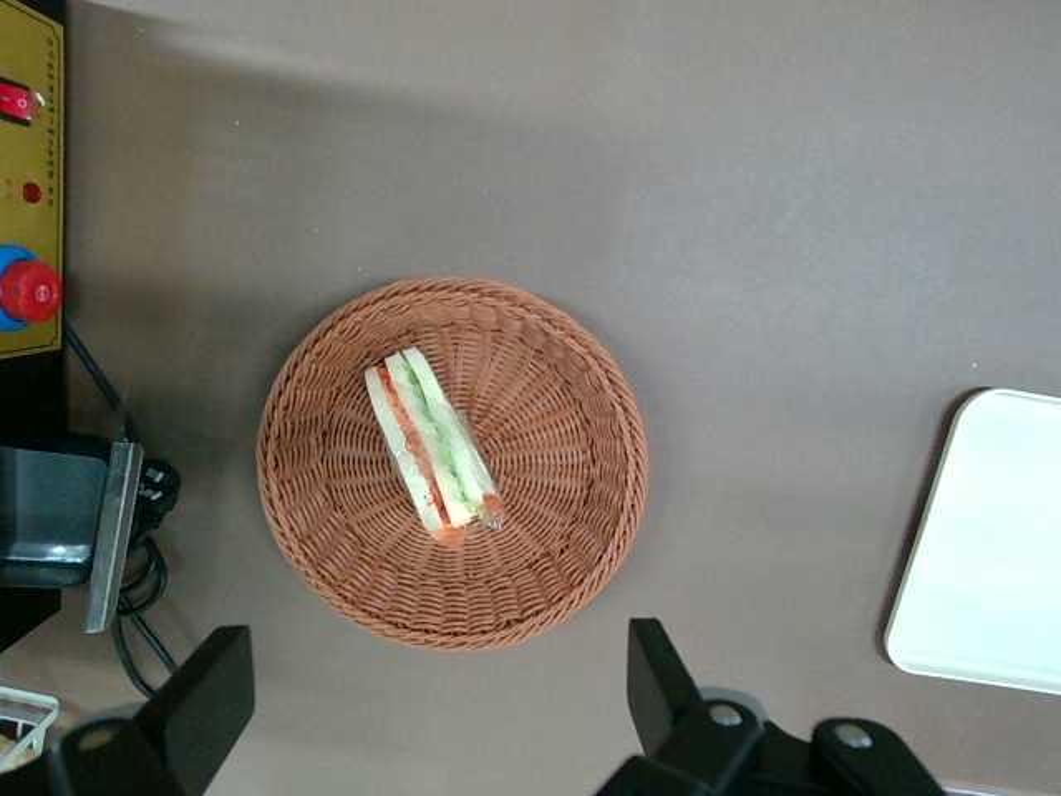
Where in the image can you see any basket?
(556, 514)
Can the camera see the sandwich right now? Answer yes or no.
yes
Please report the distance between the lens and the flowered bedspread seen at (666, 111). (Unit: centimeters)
can't see any flowered bedspread
